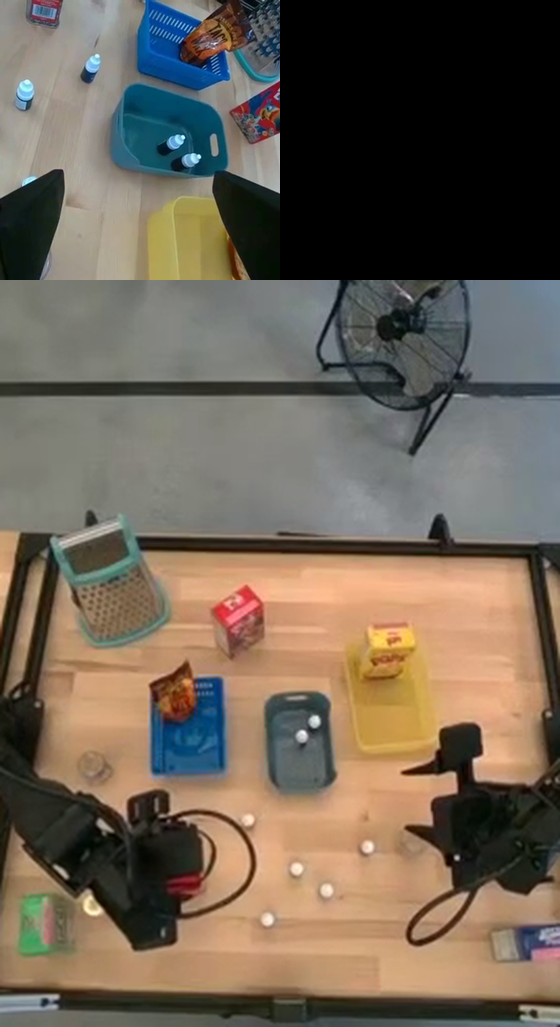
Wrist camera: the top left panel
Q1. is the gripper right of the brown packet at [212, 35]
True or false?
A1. False.

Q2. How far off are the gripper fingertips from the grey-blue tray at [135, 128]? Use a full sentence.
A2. The distance from the fingertips to the grey-blue tray at [135, 128] is 25.5 centimetres.

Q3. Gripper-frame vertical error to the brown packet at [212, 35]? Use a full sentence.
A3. Measured in the wrist cam image, the brown packet at [212, 35]'s vertical distance from the end effector's aim line is 6.9 centimetres up.

